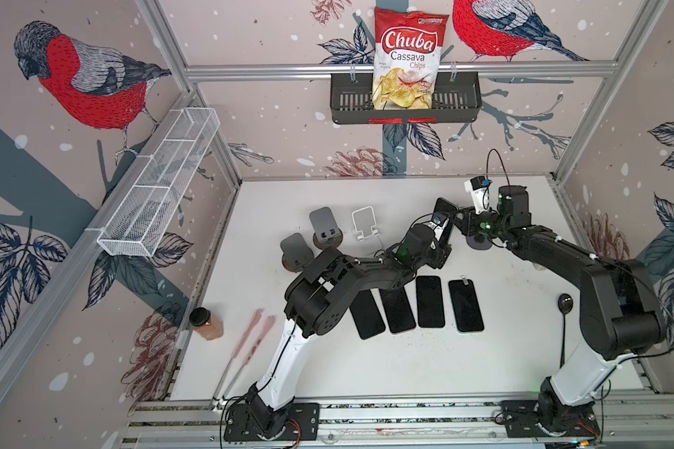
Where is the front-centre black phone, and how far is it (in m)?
(463, 296), 0.943 m
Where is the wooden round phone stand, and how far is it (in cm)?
(327, 233), 101.1 cm
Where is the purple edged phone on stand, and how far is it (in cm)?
(399, 316), 89.6 cm
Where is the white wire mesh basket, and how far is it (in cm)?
(134, 224), 71.6 cm
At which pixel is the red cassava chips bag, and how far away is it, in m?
(404, 78), 0.880 m
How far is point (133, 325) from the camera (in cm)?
78.3
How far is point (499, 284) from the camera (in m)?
0.96
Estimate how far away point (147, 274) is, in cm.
82.4
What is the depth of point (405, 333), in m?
0.87
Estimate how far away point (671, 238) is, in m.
0.79
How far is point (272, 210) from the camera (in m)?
1.17
